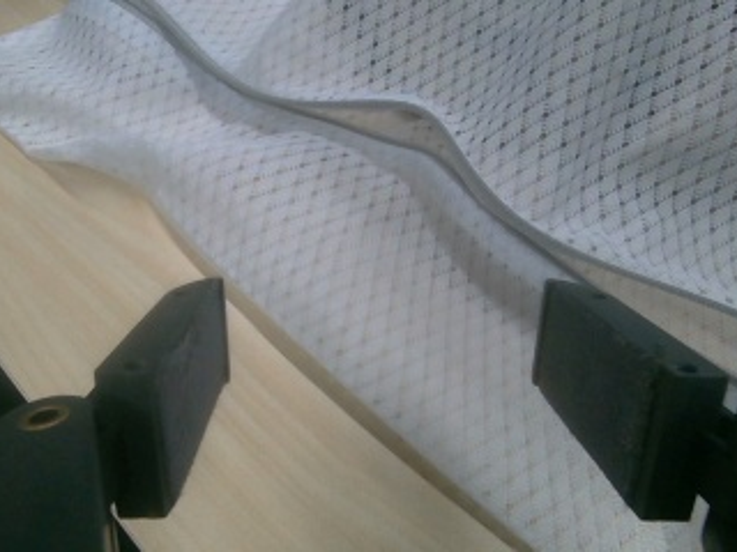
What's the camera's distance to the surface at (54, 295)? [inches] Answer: Estimated at 6.4 in.
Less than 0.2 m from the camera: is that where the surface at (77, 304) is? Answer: yes
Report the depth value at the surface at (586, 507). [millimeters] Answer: Maybe 140 mm.
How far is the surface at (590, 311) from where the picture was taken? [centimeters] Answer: Looks like 8.8 cm.
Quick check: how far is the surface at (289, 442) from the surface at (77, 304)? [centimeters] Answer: Around 8.7 cm, point to point.
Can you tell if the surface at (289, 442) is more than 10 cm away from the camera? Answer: yes
